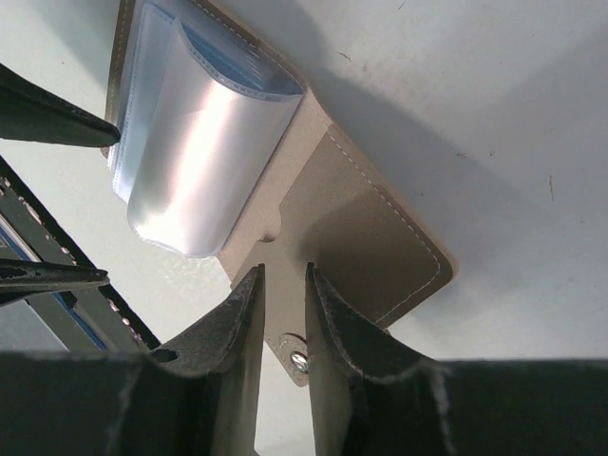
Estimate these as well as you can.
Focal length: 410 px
How much distance separates the camera from the surface at (423,229) (cm)? -> 12.7
Tell me by how much the surface at (229,221) is farther from the camera than the surface at (354,146). (Unit: cm) -> 3.6
distance camera the surface at (570,221)
(Unit: cm) -> 12.4
At what distance from the camera does the surface at (11,237) appear (cm)? -> 31.9
How far are the surface at (570,221) and the surface at (405,29) from each other (cm)? -> 7.5
Report the depth value at the surface at (494,218). (Unit: cm) -> 13.4
Please report the distance between the lens and the surface at (405,29). (Unit: cm) -> 12.1
How much distance lies between the surface at (11,237) and the surface at (494,218), point to point (cm)? -> 35.0
